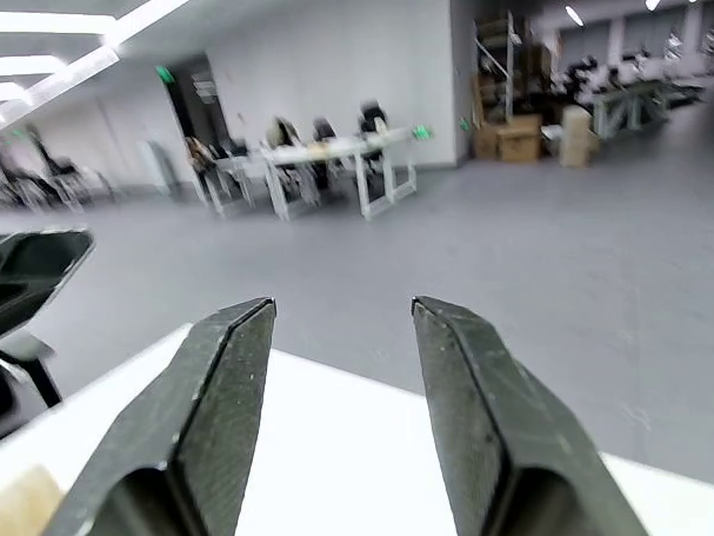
- Less than 9 cm between the lens and pixel x=192, y=382?
- Yes
- How far away does pixel x=502, y=402 sit from the point where this was shot? Roughly is fine. Tell me briefly.
- Approximately 6 cm.
- what depth is pixel x=80, y=251 at
Roughly is fine. Tell me briefly.
- About 15 cm from the camera.
- Which is at less depth: pixel x=44, y=280 or pixel x=251, y=377? Tell me briefly.
- Pixel x=251, y=377.
